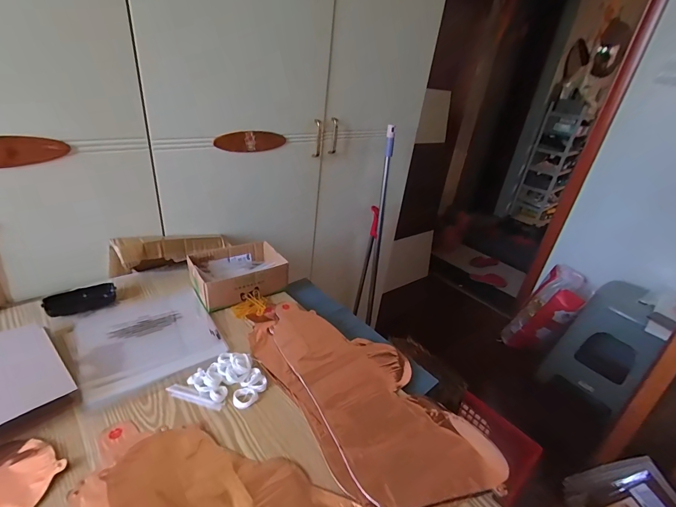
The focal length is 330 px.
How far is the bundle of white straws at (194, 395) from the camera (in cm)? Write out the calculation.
Endpoints: (167, 387), (223, 406)
Physical size ≈ 8.7 cm
Size in the image = √((223 - 167)² + (406 - 387)²) = 59 px
Depth = focal length · physical size / size in the image = 330 · 8.7 / 59 = 48.7 cm
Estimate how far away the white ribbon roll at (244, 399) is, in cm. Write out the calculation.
Endpoints: (232, 397), (259, 397)
Physical size ≈ 4.0 cm
Size in the image = 259 - 232 = 27 px
Depth = focal length · physical size / size in the image = 330 · 4.0 / 27 = 48.9 cm
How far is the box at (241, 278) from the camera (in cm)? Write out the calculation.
Endpoints: (192, 285), (287, 261)
Physical size ≈ 21.5 cm
Size in the image = √((287 - 192)² + (285 - 261)²) = 98 px
Depth = focal length · physical size / size in the image = 330 · 21.5 / 98 = 72.4 cm
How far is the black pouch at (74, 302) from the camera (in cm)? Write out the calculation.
Endpoints: (41, 306), (116, 290)
Physical size ≈ 14.4 cm
Size in the image = √((116 - 41)² + (306 - 290)²) = 77 px
Depth = focal length · physical size / size in the image = 330 · 14.4 / 77 = 61.7 cm
